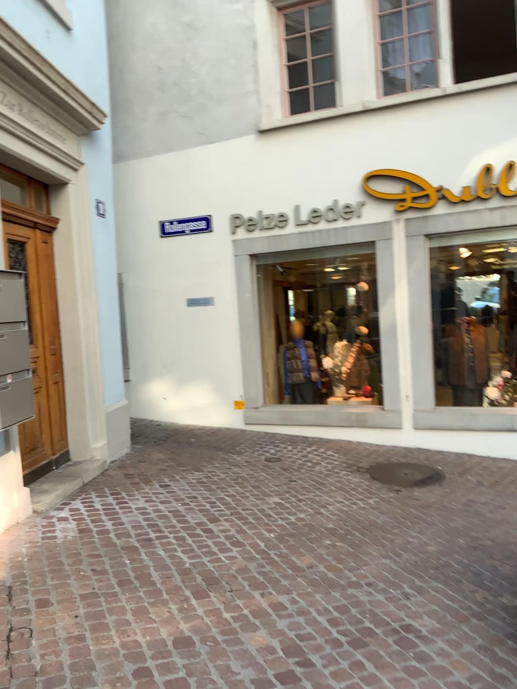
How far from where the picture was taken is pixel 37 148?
435 centimetres

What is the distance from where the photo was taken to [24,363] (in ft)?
11.7

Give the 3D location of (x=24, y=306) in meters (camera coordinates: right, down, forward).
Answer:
(-1.47, -0.22, 3.60)

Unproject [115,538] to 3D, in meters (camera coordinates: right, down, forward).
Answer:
(-0.91, 1.24, 3.64)

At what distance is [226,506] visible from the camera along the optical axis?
4.38 meters

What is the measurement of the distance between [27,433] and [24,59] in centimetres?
276

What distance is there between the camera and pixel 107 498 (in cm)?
437

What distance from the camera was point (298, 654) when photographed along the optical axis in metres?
2.51

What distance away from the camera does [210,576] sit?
10.5 feet

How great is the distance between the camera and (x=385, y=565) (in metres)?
3.48

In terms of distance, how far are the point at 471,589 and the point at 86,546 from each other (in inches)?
88.9

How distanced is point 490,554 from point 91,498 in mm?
2837

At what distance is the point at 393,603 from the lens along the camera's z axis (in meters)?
3.01

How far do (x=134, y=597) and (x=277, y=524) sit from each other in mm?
1370

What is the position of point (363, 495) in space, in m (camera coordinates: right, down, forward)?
(0.88, 1.29, 4.87)

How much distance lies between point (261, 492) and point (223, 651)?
7.49 ft

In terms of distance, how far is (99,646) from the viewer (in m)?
2.48
